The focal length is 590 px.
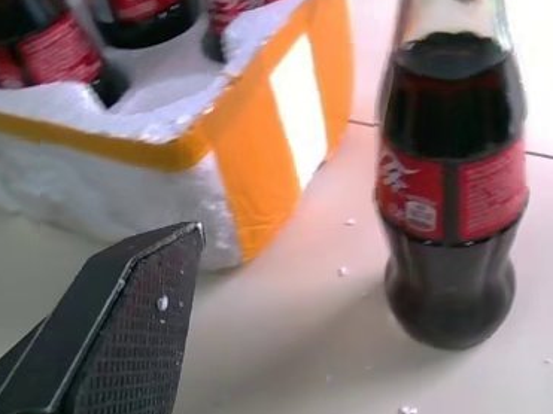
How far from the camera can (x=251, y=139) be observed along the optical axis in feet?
0.850

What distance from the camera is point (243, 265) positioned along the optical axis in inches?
11.85

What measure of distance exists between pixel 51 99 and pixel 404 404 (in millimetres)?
197

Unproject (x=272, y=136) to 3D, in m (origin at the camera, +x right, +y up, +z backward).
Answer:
(-0.002, 0.033, -0.274)

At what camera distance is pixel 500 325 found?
246 millimetres

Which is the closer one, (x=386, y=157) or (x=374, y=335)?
(x=386, y=157)

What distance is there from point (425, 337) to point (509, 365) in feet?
0.118

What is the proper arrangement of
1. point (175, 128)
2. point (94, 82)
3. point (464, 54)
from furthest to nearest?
point (94, 82) → point (175, 128) → point (464, 54)

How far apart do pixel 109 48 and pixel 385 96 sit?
206 millimetres

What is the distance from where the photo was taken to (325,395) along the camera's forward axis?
0.806 feet

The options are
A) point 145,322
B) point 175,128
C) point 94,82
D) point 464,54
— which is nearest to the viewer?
point 145,322

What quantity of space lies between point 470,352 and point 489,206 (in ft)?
0.283

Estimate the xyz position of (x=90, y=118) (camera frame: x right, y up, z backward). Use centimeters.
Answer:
(-7.4, 3.6, -24.2)

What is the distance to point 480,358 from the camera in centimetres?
24.1

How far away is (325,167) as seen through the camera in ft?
1.104

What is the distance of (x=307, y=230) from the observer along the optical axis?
1.012 feet

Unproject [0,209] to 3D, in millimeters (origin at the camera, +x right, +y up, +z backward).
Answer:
(-166, -1, -365)

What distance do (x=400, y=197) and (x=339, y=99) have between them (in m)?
0.147

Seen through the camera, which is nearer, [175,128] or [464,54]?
[464,54]

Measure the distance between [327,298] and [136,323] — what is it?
8.28 inches

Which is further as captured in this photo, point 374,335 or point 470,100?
point 374,335

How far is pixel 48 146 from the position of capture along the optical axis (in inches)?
10.38

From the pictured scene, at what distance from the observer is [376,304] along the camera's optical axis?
27.0 centimetres
